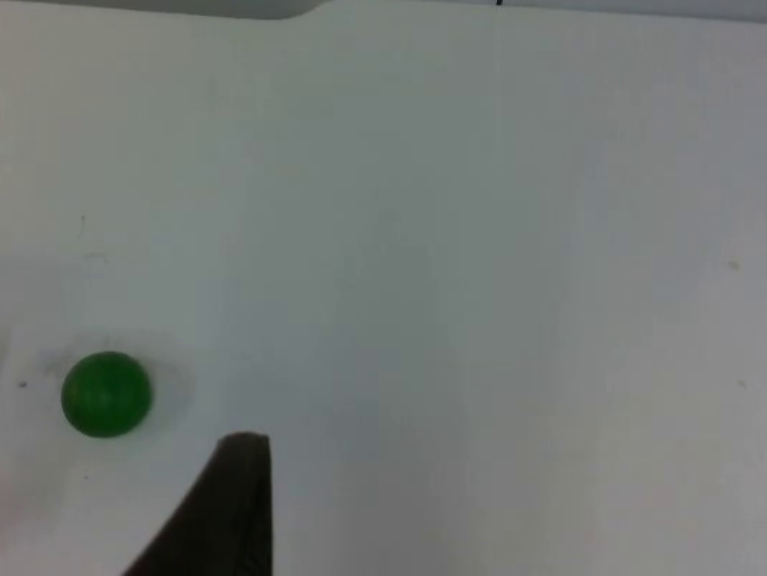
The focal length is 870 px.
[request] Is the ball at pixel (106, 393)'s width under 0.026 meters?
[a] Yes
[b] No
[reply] b
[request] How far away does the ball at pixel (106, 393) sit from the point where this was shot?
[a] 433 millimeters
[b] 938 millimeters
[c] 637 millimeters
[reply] a
